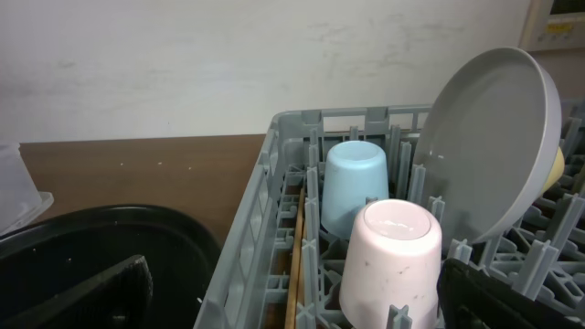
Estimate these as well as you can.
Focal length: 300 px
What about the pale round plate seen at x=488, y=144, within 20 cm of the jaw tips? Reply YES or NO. NO
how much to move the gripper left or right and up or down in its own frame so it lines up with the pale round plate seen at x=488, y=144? 17.4 cm to the right, then 2.2 cm down
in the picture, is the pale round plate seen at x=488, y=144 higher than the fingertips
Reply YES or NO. YES
